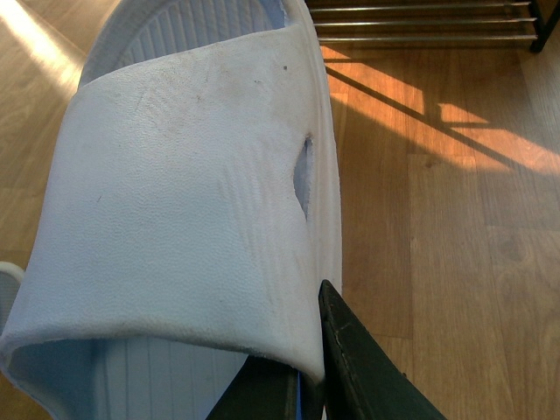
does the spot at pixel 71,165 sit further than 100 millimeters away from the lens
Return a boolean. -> false
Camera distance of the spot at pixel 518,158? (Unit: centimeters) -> 56.5 centimeters
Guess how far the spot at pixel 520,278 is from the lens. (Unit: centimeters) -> 47.4 centimeters
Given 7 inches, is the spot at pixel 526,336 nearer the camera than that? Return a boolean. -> false
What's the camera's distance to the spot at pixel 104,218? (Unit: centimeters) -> 7.4 centimeters
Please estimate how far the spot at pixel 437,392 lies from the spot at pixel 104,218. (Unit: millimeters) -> 462 millimeters
